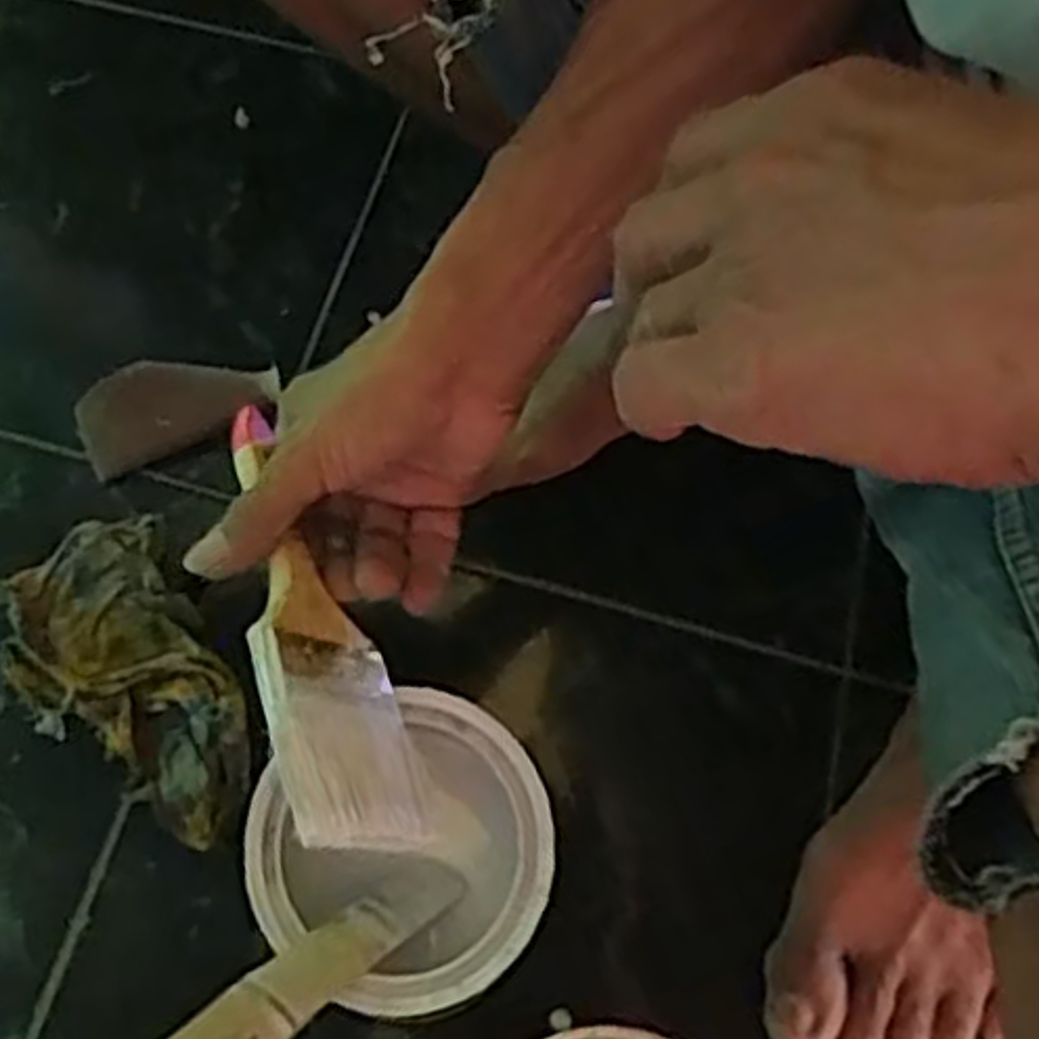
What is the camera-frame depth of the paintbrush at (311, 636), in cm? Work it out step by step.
Opposite edges: (245, 407), (379, 852)
Actual size parallel to the image plane: about 17.0 cm
Size in pixels = sqrt((379 - 245)^2 + (852 - 407)^2) = 465 px
Focal length: about 1220 px
Depth = focal length * actual size / size in pixels = 1220 * 17.0 / 465 = 44.6 cm
